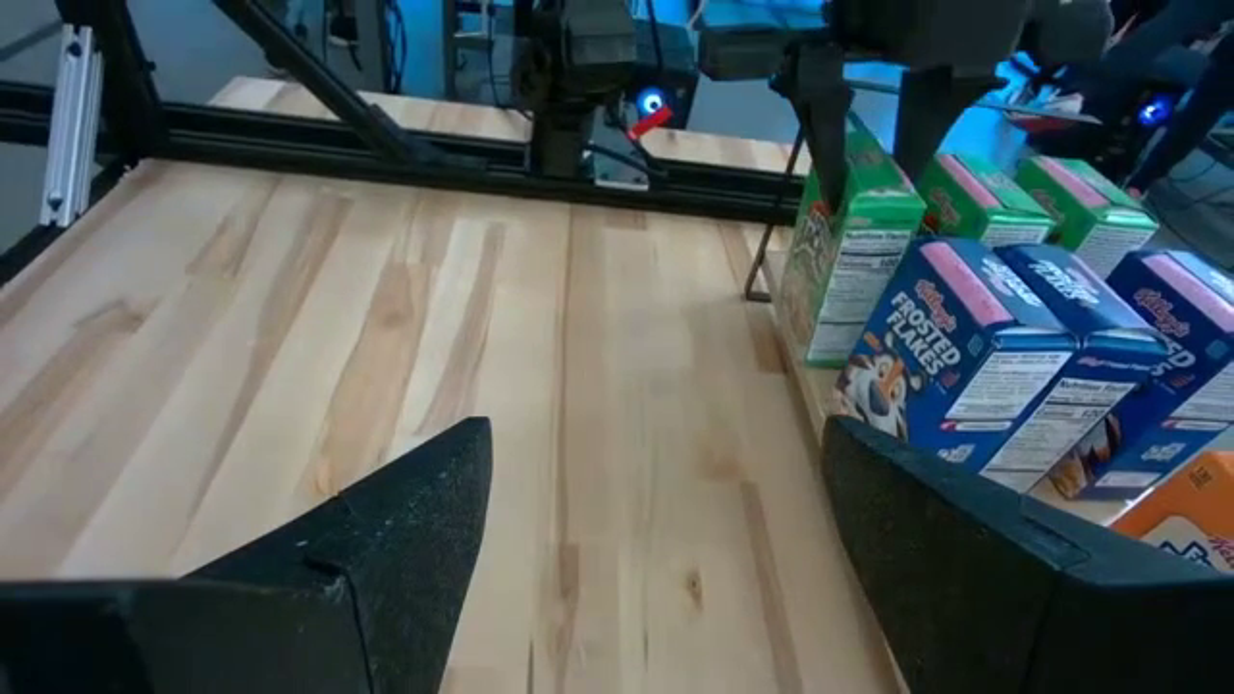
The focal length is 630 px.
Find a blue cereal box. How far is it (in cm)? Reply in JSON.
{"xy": [966, 346], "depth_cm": 25.7}
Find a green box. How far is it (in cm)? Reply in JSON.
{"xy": [978, 209], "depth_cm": 33.2}
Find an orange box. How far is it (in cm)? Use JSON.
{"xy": [1180, 519], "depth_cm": 22.2}
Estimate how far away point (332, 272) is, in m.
0.47
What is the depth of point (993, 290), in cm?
26.2
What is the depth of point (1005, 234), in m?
0.33
